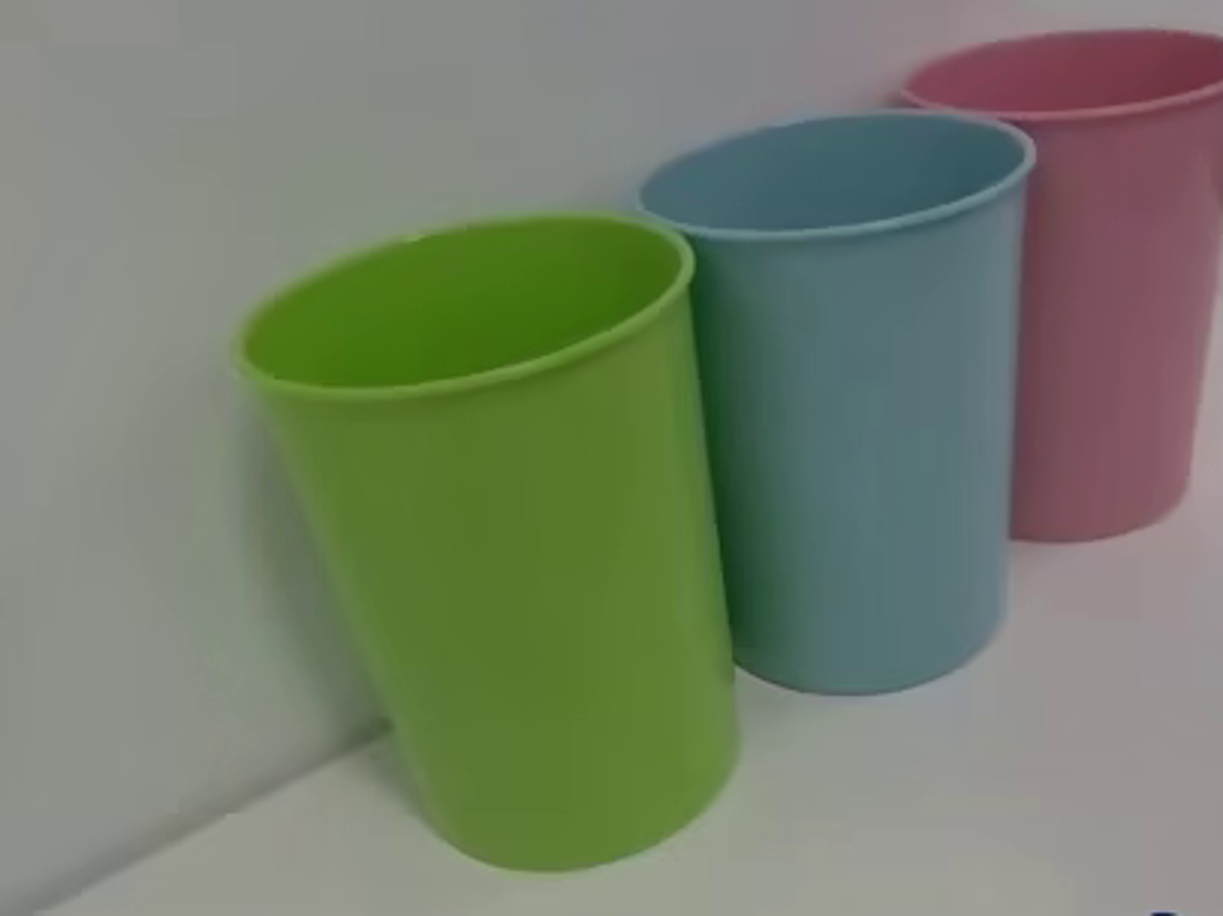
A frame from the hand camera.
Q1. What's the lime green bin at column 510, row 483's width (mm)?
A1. It measures about 145 mm.

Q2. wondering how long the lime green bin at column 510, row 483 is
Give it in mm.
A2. Roughly 265 mm at its longest.

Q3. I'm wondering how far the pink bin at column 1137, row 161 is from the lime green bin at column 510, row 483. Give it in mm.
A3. Somewhere around 327 mm.

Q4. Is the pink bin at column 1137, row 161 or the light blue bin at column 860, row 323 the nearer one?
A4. Pretty sure it's the light blue bin.

